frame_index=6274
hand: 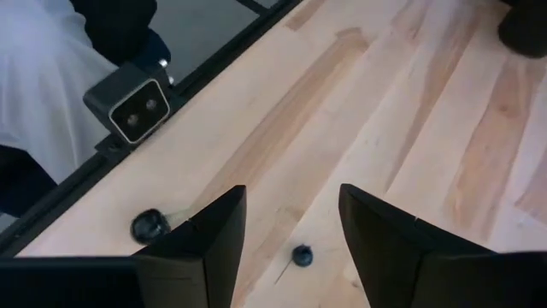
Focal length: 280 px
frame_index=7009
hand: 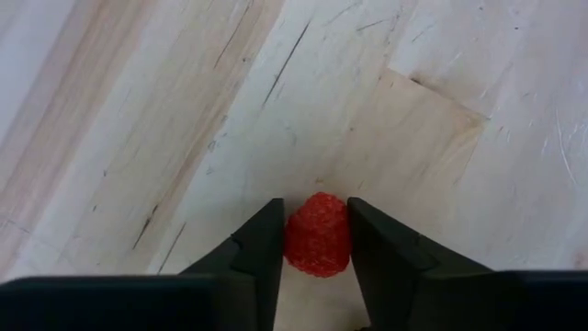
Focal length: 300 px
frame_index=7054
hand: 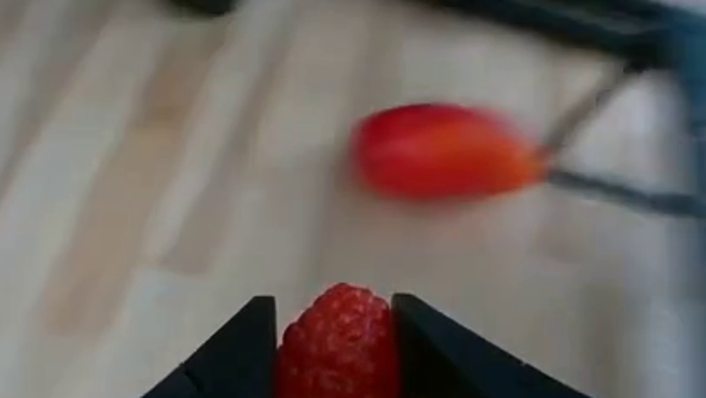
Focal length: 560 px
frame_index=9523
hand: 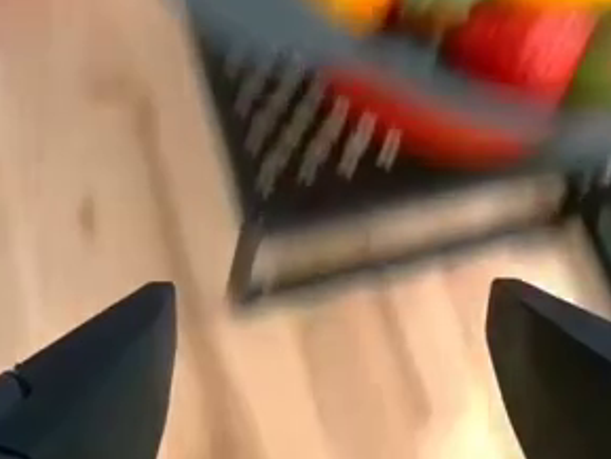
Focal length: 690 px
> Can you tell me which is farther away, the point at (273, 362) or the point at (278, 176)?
the point at (273, 362)
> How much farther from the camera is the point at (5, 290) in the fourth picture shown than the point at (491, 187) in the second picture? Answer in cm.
24.0 centimetres
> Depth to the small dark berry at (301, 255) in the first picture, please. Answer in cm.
19.8 centimetres
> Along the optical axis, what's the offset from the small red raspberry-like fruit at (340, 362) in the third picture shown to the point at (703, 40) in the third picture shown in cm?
19.7 centimetres
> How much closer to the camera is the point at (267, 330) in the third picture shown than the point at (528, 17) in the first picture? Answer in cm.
21.6 centimetres
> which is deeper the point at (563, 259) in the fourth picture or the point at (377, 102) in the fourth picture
the point at (563, 259) in the fourth picture
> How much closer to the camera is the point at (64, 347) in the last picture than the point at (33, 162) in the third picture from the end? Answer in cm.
2.5 centimetres
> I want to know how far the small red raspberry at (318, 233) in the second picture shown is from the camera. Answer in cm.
9.4 centimetres
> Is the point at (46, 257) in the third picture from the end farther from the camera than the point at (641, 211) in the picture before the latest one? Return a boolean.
false
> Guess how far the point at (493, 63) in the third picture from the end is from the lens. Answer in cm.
11.0 centimetres
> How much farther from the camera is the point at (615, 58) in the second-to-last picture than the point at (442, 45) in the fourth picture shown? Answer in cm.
29.5 centimetres
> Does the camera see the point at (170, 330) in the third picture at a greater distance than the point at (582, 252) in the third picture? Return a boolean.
false
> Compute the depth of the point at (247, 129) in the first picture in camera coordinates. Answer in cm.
24.4 centimetres
